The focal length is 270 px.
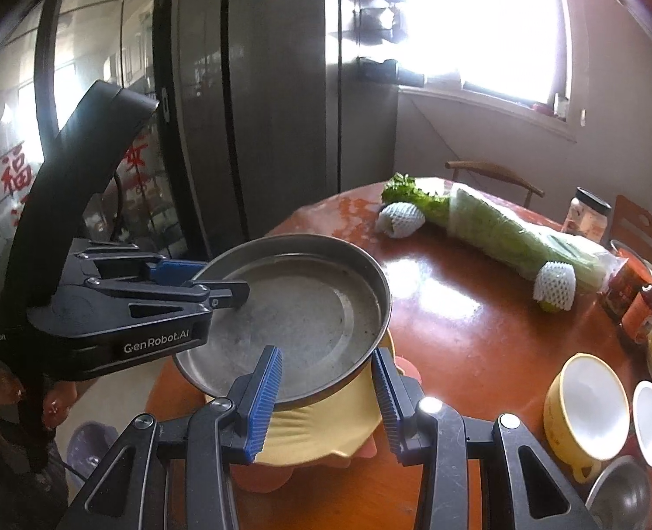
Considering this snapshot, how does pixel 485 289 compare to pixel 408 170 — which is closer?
pixel 485 289

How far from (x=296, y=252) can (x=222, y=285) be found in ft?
0.21

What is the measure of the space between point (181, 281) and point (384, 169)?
1242 millimetres

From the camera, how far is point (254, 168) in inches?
40.47

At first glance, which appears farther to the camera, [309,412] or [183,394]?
[183,394]

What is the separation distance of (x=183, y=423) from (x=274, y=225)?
1.11m

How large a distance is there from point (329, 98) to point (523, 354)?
2.662 ft

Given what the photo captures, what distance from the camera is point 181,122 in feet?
3.75

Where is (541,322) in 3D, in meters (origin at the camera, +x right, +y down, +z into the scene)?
(0.272, 0.067, 0.255)

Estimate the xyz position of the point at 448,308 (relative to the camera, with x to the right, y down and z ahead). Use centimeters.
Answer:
(13.9, 4.8, 28.1)

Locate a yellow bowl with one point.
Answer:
[588,406]

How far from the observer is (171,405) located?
0.605 ft

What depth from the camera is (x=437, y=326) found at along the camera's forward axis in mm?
260

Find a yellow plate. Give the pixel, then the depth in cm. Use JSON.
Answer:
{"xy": [320, 426], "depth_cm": 15.7}

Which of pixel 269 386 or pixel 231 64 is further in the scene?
pixel 231 64

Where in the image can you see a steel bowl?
(622, 504)

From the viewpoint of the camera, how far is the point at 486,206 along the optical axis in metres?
0.33

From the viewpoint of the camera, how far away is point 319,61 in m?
0.64

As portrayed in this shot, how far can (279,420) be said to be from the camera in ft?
0.53

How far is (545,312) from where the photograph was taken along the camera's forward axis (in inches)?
10.51
